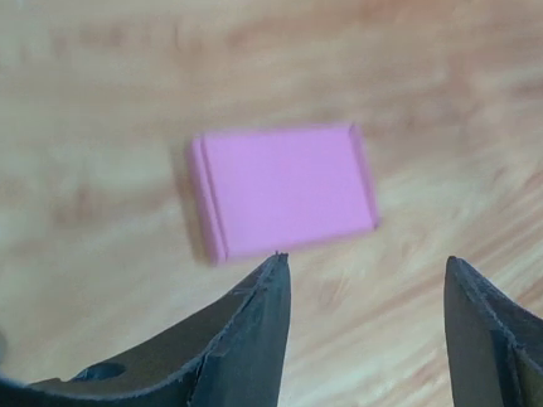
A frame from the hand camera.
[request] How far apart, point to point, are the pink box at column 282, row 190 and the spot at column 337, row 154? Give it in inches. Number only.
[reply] 2.2
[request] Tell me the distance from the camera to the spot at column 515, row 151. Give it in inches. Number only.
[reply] 20.8
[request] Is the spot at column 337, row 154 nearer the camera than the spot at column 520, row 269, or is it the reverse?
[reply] spot at column 337, row 154
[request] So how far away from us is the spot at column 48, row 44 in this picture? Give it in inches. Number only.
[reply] 14.4
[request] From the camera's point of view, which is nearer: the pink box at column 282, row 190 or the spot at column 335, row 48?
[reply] pink box at column 282, row 190
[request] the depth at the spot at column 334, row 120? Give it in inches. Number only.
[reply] 17.4
